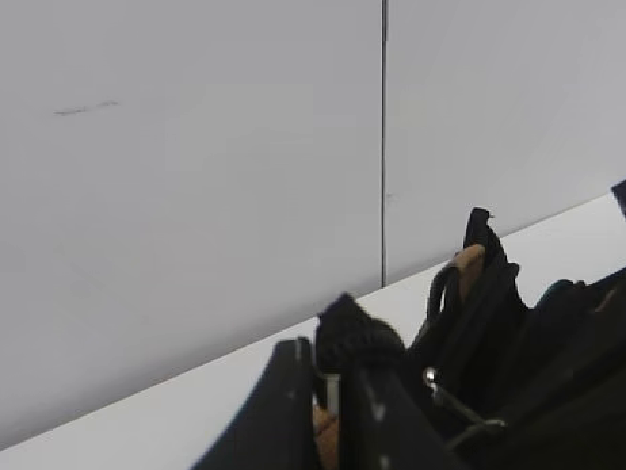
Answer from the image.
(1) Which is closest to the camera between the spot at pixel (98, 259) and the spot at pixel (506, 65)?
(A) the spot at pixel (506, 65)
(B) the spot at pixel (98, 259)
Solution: B
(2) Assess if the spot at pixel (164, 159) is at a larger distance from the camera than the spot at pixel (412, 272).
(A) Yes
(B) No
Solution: B
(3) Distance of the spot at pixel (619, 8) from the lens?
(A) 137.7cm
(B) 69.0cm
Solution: B
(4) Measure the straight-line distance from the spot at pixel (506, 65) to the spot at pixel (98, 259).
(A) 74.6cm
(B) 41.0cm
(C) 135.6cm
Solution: B
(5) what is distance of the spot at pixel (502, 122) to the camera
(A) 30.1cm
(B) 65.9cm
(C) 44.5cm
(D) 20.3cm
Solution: B
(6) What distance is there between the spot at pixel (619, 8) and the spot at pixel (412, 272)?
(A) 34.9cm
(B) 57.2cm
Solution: A
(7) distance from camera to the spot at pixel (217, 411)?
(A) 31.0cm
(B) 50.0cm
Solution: B
